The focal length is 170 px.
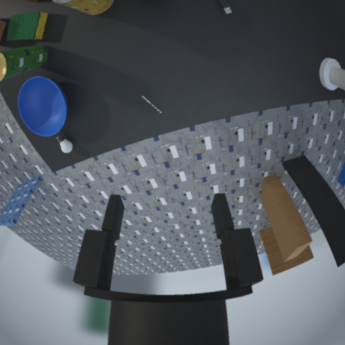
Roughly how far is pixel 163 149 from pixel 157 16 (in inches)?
46.19

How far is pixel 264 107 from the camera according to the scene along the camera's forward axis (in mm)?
333

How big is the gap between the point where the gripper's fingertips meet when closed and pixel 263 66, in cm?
34.8

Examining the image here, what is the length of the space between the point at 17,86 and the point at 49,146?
0.650 feet

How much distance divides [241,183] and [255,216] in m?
0.877

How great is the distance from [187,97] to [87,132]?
0.247 m

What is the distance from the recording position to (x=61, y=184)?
62.89 inches

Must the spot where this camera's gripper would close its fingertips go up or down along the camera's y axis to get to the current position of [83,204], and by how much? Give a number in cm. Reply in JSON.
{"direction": "down", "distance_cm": 37.8}

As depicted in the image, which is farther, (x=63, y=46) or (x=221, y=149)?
(x=221, y=149)

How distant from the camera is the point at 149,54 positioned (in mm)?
258

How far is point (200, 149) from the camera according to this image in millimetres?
1394

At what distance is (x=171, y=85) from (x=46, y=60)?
0.287 metres

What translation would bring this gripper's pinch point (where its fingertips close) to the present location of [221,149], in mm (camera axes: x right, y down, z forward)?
(434, -227, 1261)

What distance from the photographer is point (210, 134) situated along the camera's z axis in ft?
4.264

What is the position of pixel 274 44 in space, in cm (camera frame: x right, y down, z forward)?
(22.0, -27.1, 23.1)

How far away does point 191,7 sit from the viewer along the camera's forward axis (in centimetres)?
19.5

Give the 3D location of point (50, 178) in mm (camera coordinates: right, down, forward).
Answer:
(-1396, 70, 1532)

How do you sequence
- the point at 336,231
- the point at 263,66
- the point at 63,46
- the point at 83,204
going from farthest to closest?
1. the point at 83,204
2. the point at 336,231
3. the point at 263,66
4. the point at 63,46

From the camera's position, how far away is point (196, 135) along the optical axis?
4.267ft

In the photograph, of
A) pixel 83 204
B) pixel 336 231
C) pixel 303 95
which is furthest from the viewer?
pixel 83 204

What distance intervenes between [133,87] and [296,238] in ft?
5.103

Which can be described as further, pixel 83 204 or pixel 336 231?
pixel 83 204

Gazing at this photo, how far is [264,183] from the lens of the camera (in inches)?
64.72

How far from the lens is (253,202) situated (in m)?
1.941

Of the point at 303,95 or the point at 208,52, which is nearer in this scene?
the point at 208,52

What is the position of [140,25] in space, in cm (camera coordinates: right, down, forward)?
(-5.5, -27.0, 21.6)

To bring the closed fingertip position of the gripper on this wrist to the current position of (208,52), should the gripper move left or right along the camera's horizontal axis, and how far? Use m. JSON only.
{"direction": "right", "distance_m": 0.075}
